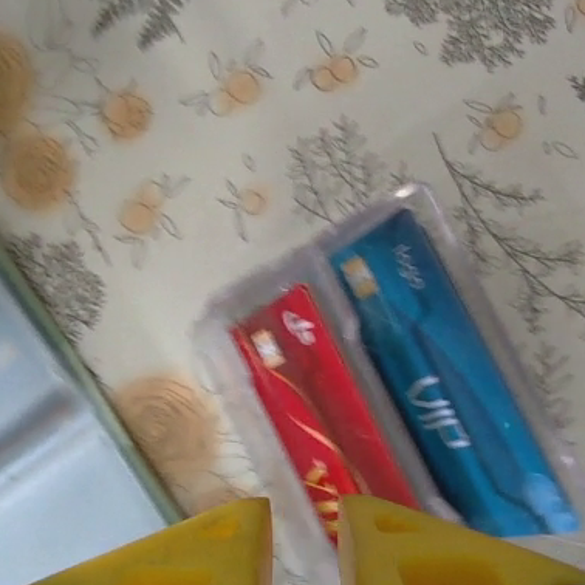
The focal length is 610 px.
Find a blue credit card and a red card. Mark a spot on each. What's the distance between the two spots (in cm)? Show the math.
Blue credit card: pixel (465, 418), depth ≈ 16.0 cm
Red card: pixel (313, 400), depth ≈ 17.6 cm
Gap in the image plane ≈ 4.0 cm
Depth gap = 17.6 − 16.0 = 1.6 cm
Distance = √(gap in the image plane² + depth gap²) = √(4.0² + 1.6²) = 4.3 cm
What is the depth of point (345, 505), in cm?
8.6
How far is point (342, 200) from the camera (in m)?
0.21
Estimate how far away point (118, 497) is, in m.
0.21
